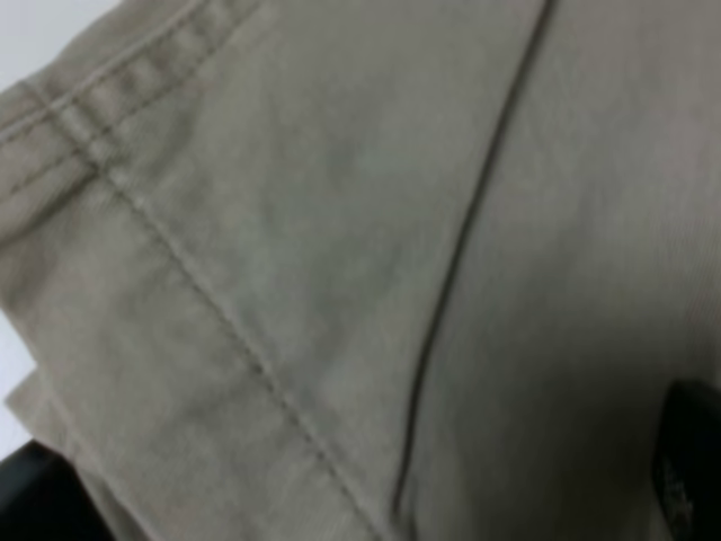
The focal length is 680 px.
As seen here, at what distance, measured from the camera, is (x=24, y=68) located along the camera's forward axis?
142 millimetres

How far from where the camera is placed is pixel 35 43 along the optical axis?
144 mm
